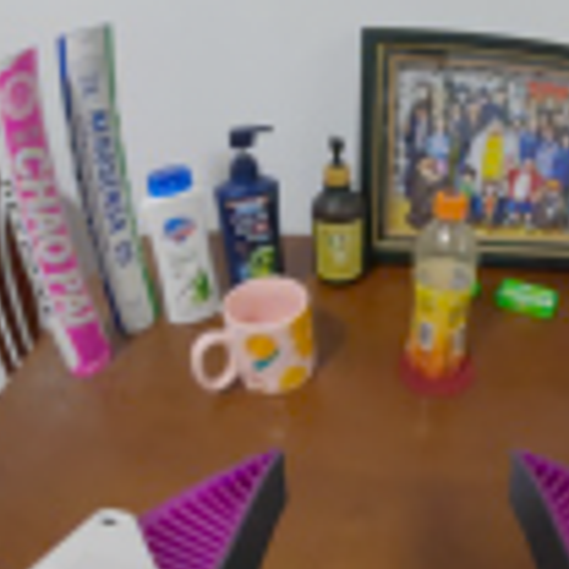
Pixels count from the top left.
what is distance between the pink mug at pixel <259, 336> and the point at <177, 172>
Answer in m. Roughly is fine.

0.22 m

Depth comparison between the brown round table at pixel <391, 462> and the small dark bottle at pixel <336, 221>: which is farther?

the small dark bottle

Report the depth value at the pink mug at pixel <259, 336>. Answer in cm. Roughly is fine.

48 cm

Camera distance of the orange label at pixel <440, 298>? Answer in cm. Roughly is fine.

45 cm

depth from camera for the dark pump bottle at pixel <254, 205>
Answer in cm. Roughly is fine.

58 cm

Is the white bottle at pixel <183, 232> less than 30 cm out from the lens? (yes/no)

no

